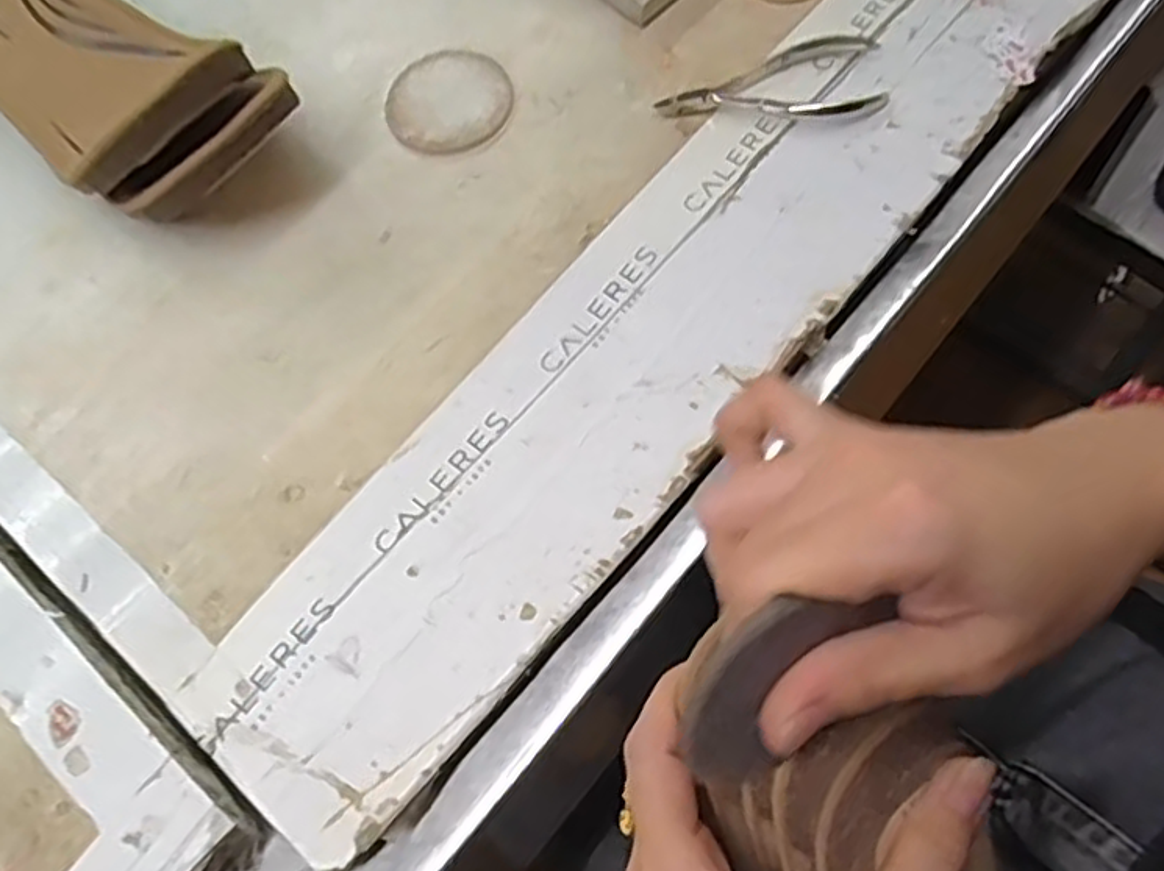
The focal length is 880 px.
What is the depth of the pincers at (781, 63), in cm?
39.6
